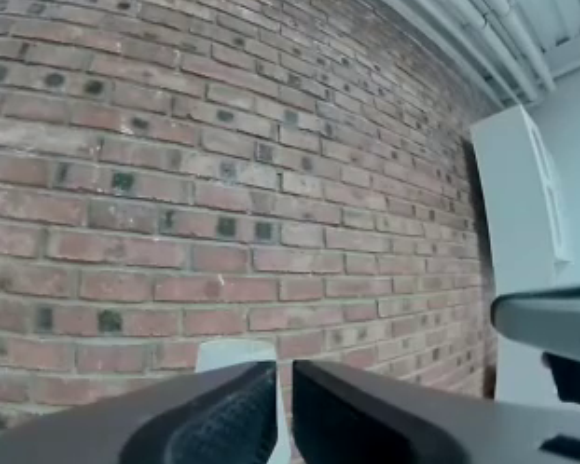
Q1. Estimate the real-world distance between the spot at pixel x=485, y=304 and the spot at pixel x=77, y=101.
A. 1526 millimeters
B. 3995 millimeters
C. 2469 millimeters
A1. A

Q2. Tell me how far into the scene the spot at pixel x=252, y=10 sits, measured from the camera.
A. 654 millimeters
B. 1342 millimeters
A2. A

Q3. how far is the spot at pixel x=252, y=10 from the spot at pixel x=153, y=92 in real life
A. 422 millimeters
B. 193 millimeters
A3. A

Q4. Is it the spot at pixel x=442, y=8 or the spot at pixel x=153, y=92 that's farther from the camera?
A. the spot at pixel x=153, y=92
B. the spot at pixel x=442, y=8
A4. B

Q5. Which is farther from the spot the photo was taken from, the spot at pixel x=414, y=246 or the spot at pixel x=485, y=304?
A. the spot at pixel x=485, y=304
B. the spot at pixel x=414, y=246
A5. A

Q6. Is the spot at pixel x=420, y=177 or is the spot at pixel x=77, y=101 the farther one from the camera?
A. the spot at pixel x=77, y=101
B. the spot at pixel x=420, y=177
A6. B

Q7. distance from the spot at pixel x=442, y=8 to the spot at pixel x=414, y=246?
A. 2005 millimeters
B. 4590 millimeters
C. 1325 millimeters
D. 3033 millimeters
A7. C

